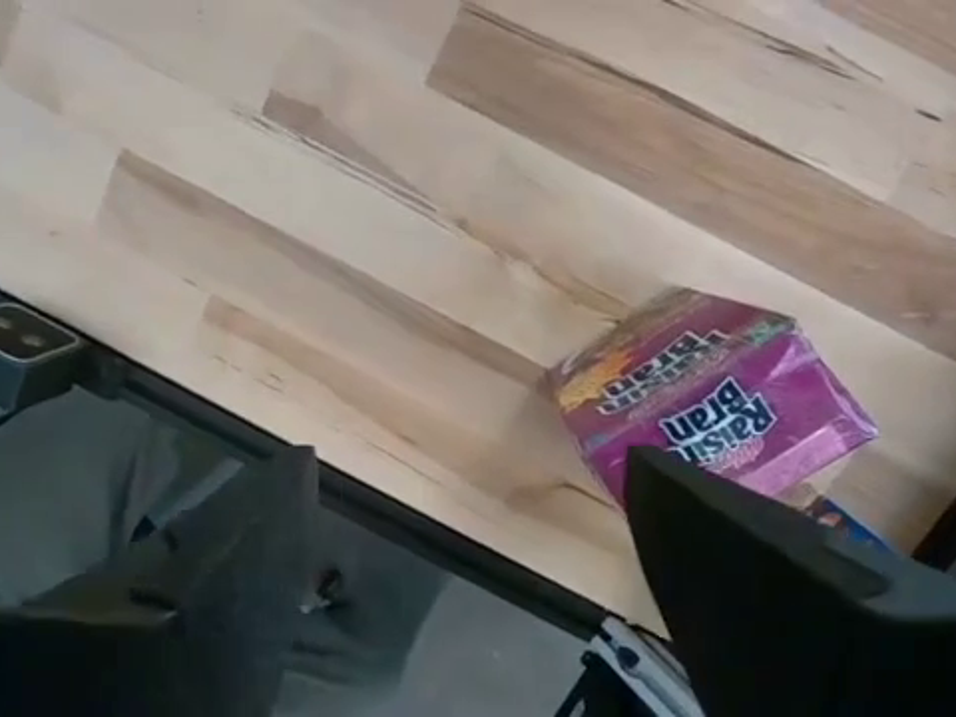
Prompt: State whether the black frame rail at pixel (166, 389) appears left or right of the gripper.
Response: left

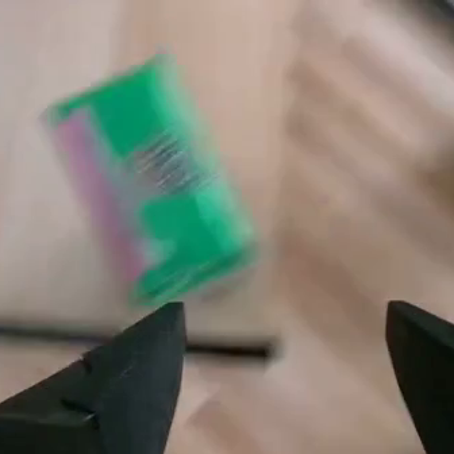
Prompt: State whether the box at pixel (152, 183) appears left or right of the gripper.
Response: left

